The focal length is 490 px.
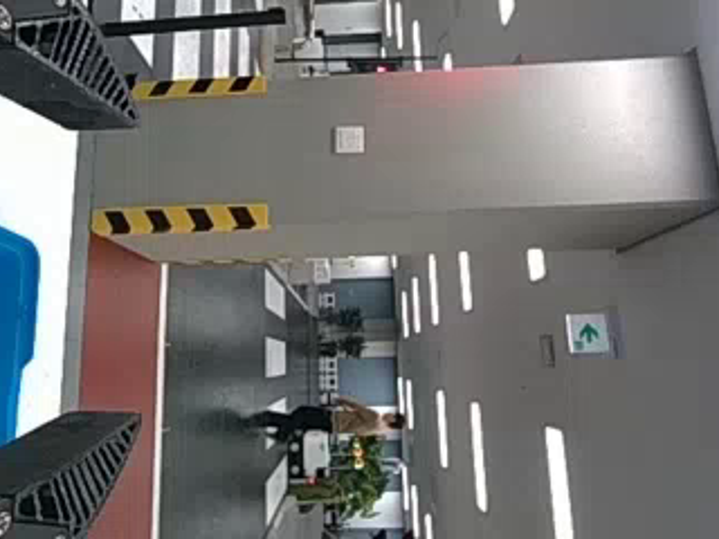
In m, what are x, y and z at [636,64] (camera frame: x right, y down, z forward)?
(1.235, -0.922, 2.271)

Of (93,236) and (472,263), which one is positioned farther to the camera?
(472,263)

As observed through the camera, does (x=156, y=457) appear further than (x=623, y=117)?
Yes

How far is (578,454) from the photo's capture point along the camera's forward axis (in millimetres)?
3545

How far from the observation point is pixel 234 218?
6.943 feet

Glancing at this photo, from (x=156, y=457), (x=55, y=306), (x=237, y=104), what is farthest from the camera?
(x=156, y=457)

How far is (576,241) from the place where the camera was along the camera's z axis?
107.88 inches

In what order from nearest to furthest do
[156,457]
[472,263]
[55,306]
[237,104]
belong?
[55,306], [237,104], [156,457], [472,263]

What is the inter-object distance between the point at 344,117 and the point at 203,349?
2522 mm

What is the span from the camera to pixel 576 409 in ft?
11.731

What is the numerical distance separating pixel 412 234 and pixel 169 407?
2.043 m

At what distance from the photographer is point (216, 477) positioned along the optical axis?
4.255m

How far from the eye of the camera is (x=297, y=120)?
2199 mm

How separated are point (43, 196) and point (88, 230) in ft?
5.547

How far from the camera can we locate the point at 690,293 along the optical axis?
7.753 ft

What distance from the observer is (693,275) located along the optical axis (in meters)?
2.335

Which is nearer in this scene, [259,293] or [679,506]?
[679,506]

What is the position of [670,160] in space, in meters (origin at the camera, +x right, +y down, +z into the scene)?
(1.315, -0.464, 2.172)

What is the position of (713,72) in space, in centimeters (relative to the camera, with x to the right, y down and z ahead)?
(148.2, -83.0, 216.6)

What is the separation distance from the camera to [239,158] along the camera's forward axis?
2.153 m

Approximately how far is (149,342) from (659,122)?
289.3cm

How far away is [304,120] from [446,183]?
694 millimetres

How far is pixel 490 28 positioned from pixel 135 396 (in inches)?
188.53
